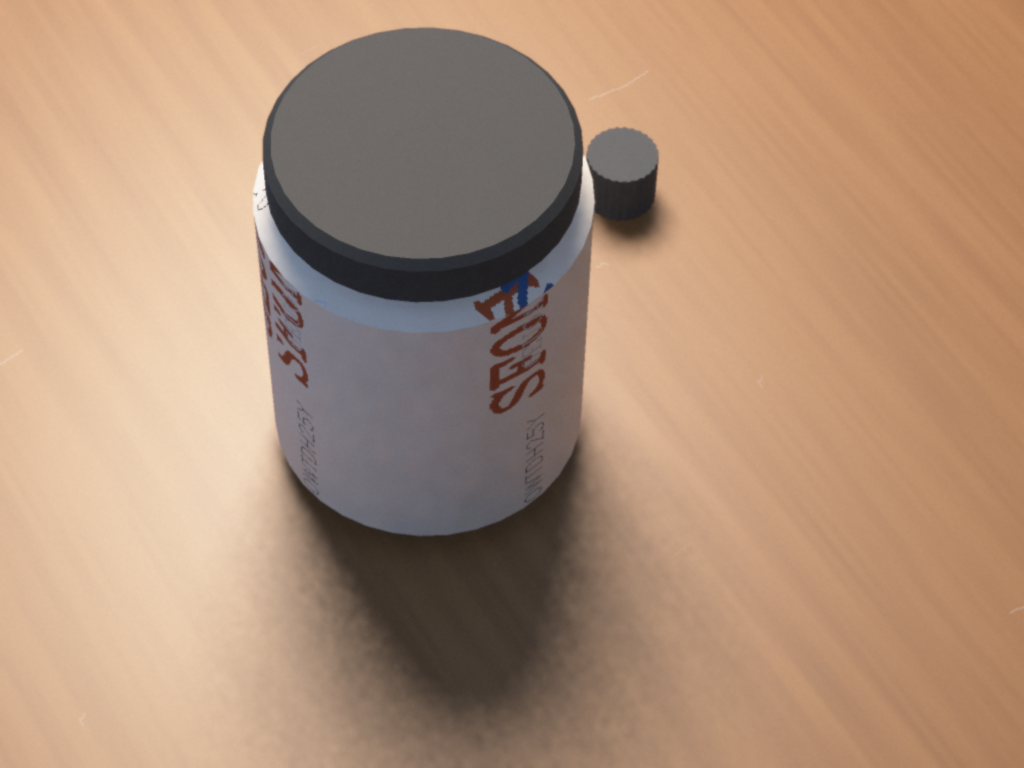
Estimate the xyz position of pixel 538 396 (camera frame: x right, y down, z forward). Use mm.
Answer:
(6, 3, 627)

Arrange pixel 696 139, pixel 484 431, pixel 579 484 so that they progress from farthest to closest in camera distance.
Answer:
pixel 696 139, pixel 579 484, pixel 484 431

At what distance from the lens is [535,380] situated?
24.41 inches

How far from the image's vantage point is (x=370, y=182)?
1.925 ft

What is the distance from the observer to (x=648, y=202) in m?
0.723

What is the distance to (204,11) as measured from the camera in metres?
0.767

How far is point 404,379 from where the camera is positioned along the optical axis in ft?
1.977

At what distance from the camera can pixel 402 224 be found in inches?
22.83

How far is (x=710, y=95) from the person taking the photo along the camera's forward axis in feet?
2.463

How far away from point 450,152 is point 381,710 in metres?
0.138

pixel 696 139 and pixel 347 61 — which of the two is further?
pixel 696 139

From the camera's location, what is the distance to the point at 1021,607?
0.653m

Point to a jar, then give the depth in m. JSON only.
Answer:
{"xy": [425, 278], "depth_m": 0.577}

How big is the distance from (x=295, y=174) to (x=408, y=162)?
0.083 feet

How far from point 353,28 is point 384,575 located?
186 millimetres

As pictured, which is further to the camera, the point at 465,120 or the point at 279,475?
the point at 279,475

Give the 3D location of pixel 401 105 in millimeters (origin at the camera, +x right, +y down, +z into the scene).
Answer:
(-25, -63, 600)

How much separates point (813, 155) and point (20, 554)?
246 mm
